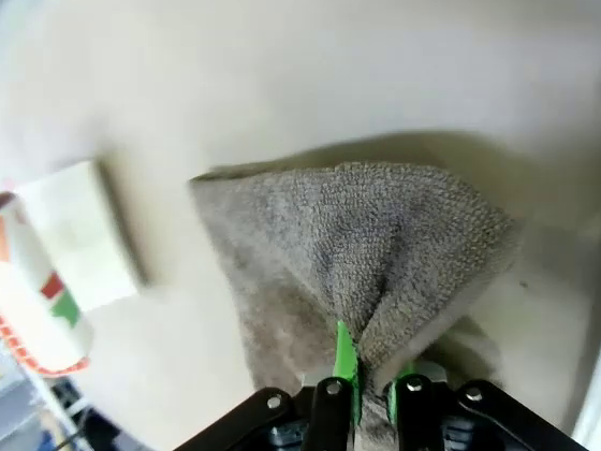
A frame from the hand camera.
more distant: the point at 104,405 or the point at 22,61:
the point at 104,405
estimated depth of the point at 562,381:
13.3 cm
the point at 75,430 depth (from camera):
179.2 cm
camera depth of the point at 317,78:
14.5 cm
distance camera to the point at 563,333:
12.8 cm
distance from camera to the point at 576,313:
12.2 cm
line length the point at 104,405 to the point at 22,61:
53.9 cm
